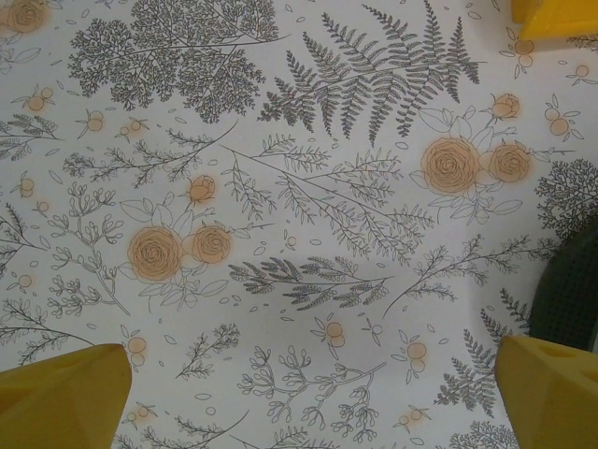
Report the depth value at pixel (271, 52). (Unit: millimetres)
Roughly 260 millimetres.
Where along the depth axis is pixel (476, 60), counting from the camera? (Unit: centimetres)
Roughly 25.5 centimetres.
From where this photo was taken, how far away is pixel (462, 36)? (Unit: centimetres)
Roughly 25.6 centimetres.
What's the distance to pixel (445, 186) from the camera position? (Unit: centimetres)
Roughly 25.2 centimetres.
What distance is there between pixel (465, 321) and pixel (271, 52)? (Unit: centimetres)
Roughly 23.3 centimetres.
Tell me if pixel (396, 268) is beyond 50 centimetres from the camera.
No.
